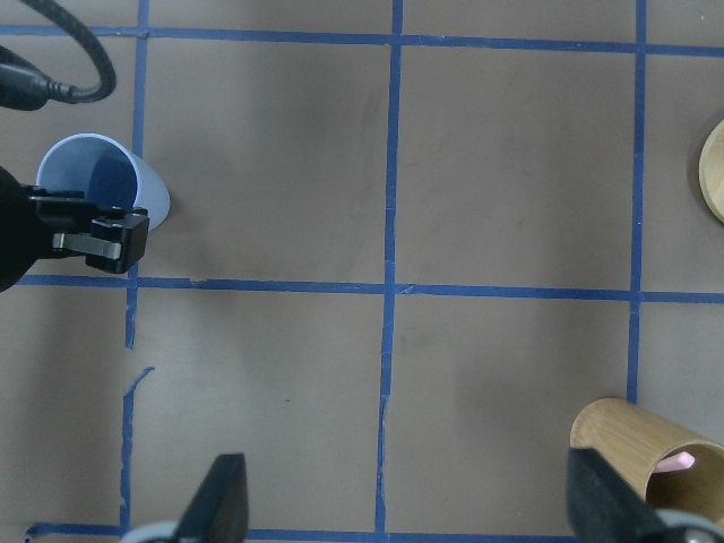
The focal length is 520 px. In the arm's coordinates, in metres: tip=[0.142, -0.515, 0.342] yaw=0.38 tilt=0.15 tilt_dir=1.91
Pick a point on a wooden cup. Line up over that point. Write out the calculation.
Wooden cup: pixel (631, 436)
Where the gripper would land: (376, 351)
Gap right in the picture ≈ 0.201 m
Gap up in the picture ≈ -0.062 m
Picture right, in the arm's axes = (cos(yaw), sin(yaw)) = (cos(0.38), sin(0.38)) = (0.929, 0.371)
Picture up, in the arm's axes = (-sin(yaw), cos(yaw)) = (-0.371, 0.929)
Move = gap right * picture right + gap up * picture up = 0.201 * (0.929, 0.371) + (-0.062) * (-0.371, 0.929) = (0.210, 0.017) m
Target = tip + move = (0.142, -0.515) + (0.210, 0.017) = (0.352, -0.498) m
Distance to move = sqrt(0.210^2 + 0.017^2) = 0.211 m
Lined up before the move (within 0.02 m)? 0.211 >= 0.02, so no
